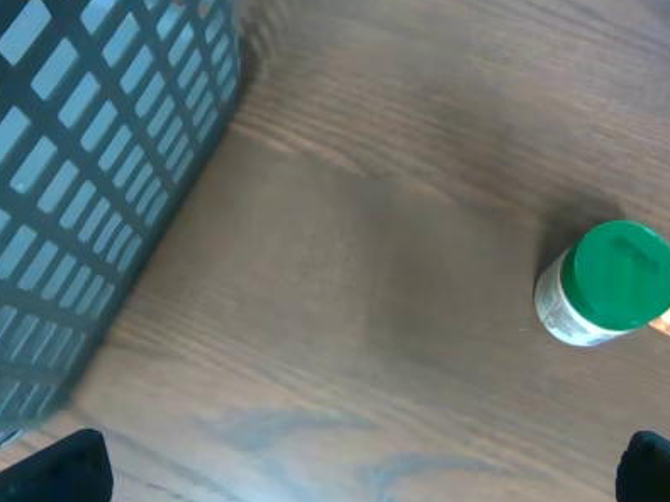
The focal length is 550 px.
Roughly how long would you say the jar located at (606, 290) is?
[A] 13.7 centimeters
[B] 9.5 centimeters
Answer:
B
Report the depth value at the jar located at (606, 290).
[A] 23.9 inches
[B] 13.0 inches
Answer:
B
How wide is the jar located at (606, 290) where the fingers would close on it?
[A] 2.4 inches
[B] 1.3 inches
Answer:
A
